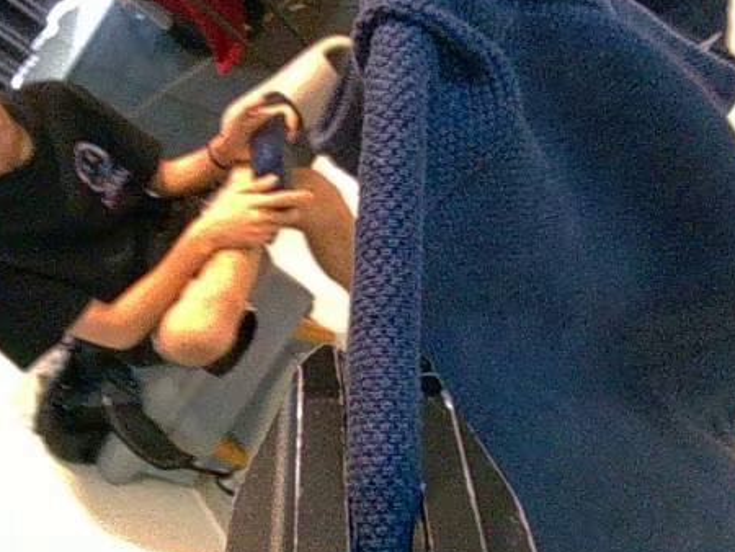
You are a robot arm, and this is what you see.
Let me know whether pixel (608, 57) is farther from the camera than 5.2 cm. Yes
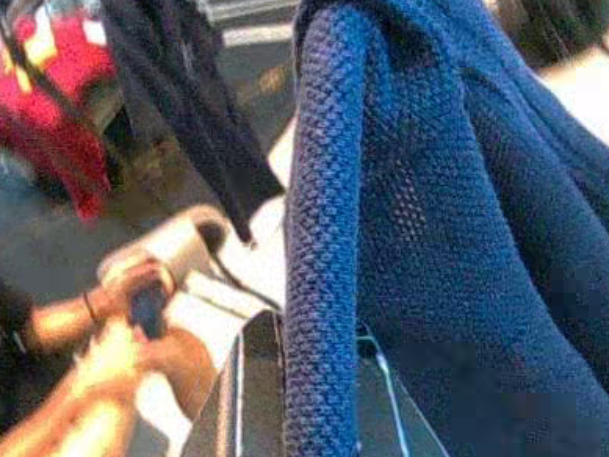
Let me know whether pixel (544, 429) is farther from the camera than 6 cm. Yes
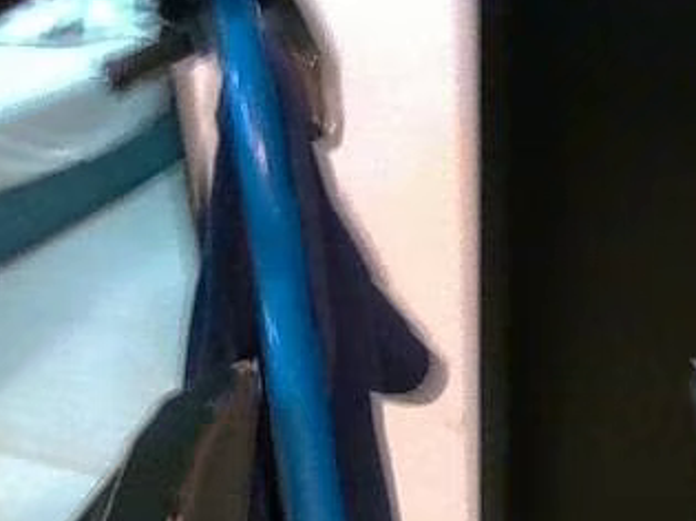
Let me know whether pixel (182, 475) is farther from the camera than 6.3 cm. Yes
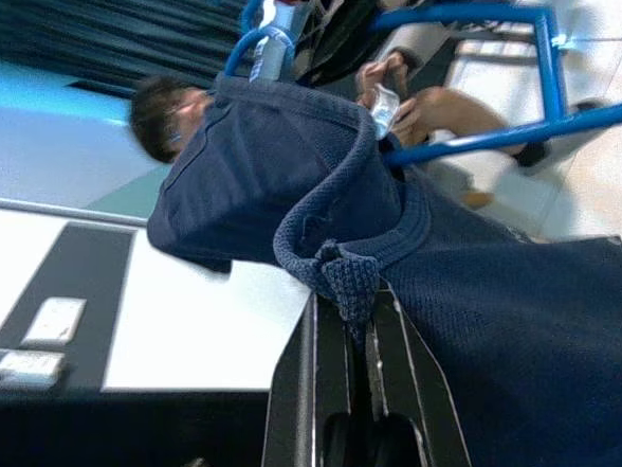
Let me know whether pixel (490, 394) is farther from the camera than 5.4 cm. Yes
